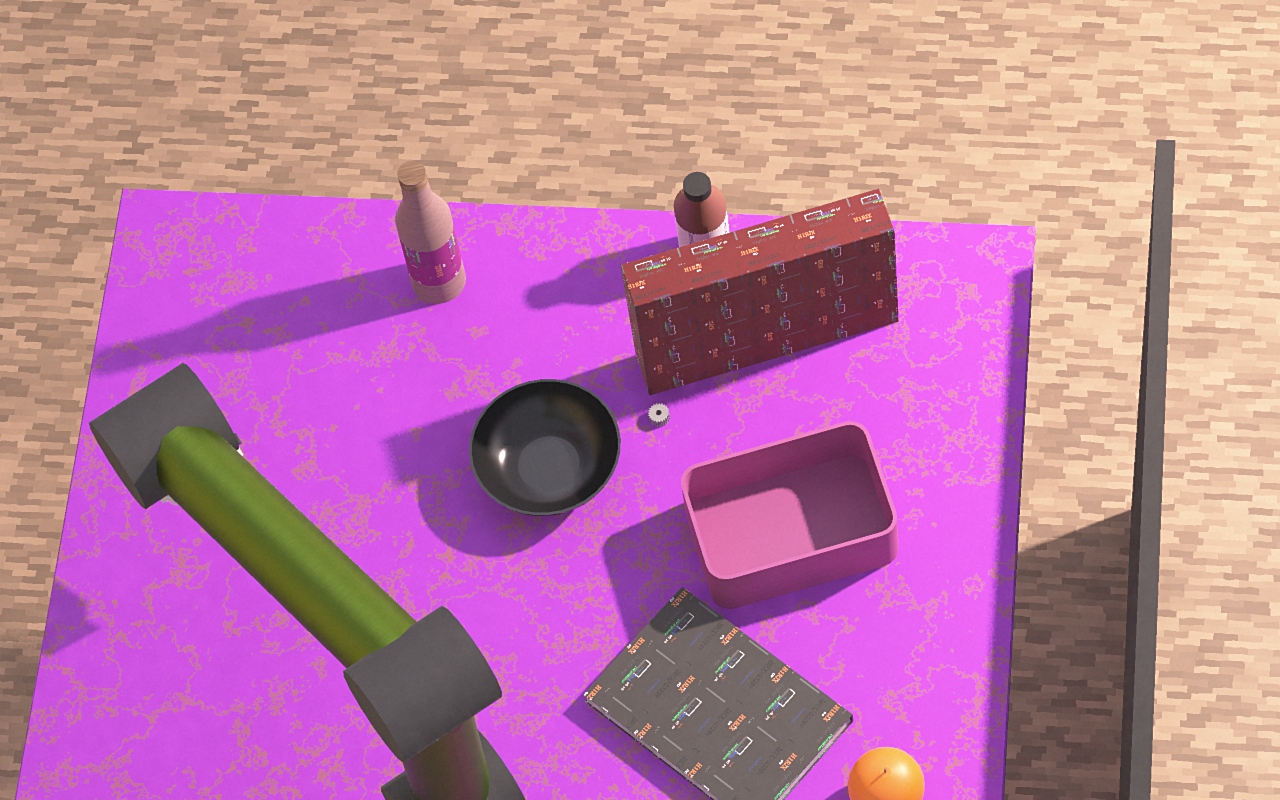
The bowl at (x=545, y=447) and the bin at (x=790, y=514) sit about 0.9 feet from each other.
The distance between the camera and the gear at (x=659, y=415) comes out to 14.0 feet.
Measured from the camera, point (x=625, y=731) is 13.5 feet away.
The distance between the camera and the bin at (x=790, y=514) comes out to 13.8 feet.
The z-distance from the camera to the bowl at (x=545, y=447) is 14.0 feet.
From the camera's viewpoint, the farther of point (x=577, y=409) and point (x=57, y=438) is point (x=57, y=438).
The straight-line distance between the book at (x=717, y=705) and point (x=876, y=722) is 0.5 feet.
